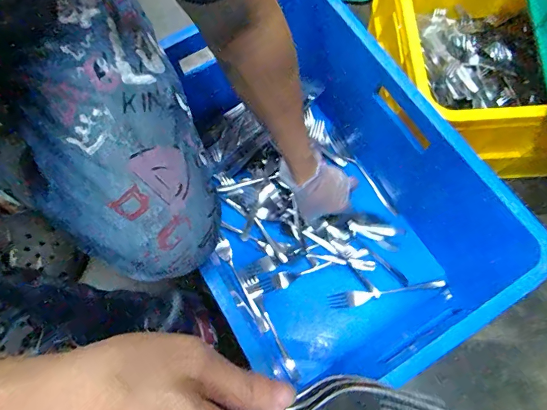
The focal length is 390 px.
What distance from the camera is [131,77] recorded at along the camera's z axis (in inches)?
13.38

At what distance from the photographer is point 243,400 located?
0.20 metres

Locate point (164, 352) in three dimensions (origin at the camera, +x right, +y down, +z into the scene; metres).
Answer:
(-0.052, 0.070, 0.186)

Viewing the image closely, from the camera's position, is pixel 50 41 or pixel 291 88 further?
pixel 291 88

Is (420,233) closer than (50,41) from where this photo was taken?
No

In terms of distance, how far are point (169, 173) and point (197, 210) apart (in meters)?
0.04

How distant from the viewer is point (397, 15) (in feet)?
1.99

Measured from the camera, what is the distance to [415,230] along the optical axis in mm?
685

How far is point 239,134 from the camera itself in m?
0.67

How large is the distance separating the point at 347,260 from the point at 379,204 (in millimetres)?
123

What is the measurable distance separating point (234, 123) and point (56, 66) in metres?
0.35

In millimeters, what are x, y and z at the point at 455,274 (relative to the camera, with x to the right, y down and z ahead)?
(298, 114, 640)

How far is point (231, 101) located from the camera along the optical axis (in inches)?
25.56

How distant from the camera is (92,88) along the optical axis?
32.6 cm

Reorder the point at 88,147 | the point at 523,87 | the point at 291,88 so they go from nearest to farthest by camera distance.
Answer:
the point at 88,147 < the point at 291,88 < the point at 523,87

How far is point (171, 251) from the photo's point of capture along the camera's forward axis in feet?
1.11

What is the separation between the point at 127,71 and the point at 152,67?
0.03m

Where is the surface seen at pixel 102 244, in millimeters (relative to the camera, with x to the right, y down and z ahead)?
(-151, 35, 344)

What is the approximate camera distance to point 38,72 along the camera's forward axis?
1.089 ft

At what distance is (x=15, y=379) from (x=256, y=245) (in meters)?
0.53

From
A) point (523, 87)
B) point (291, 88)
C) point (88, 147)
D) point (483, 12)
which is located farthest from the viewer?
point (483, 12)

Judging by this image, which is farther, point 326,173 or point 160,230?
point 326,173

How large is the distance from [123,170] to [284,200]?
39.0 cm
